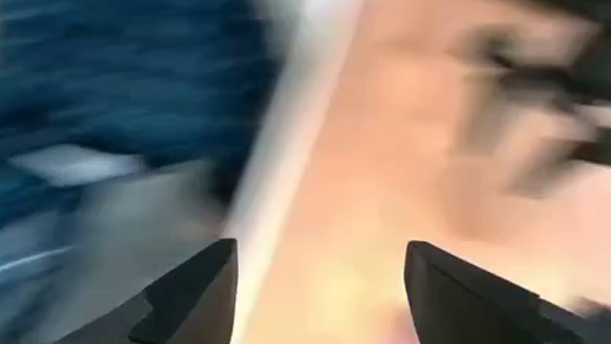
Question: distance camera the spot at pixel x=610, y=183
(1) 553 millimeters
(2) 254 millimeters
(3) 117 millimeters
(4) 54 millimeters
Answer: (1) 553 millimeters

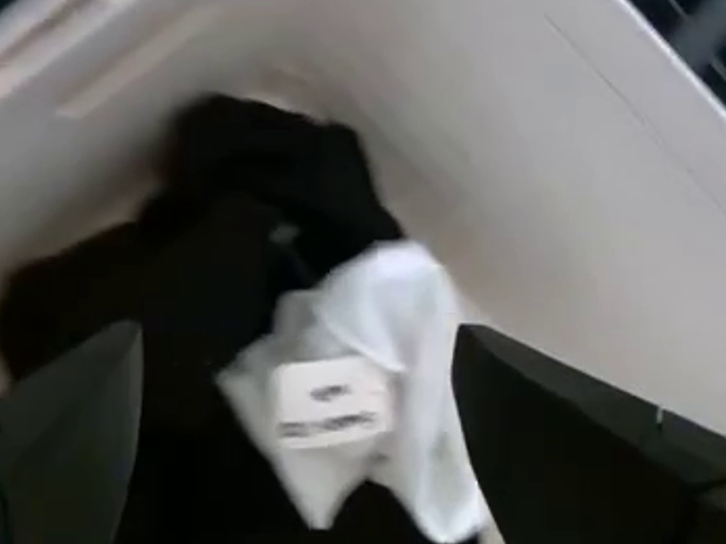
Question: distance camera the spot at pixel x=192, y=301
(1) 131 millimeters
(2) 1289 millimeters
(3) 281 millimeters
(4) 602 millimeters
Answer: (3) 281 millimeters

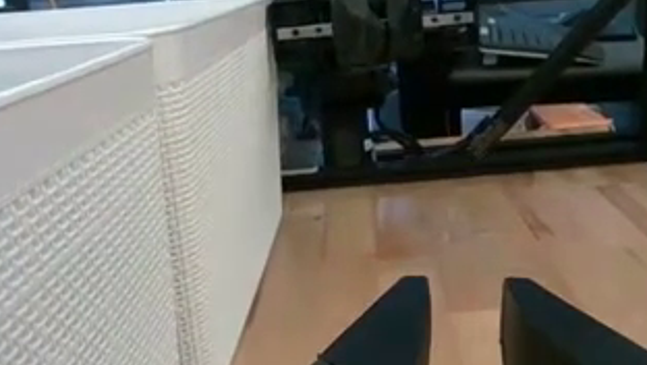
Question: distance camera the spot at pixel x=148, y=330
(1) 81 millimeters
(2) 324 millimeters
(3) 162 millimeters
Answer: (2) 324 millimeters

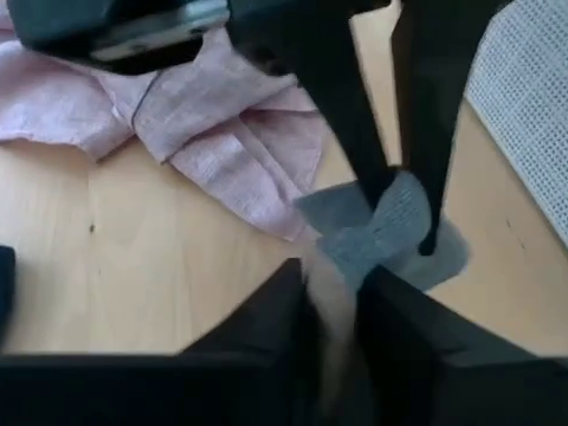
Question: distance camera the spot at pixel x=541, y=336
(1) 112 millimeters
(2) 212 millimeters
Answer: (2) 212 millimeters

